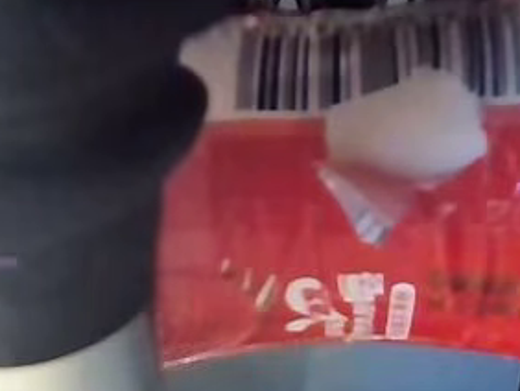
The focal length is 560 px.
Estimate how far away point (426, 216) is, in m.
0.08
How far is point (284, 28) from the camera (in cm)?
8.8
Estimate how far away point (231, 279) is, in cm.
8.6
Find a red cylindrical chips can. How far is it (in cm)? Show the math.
Location: (413, 172)
Endpoints: (400, 7), (403, 339)
Apparent size = sqrt((403 - 400)**2 + (339 - 7)**2) = 332 px
Real size ~ 5.1 cm
Distance = focal length * real size / apparent size = 560 * 5.1 / 332 = 8.6 cm
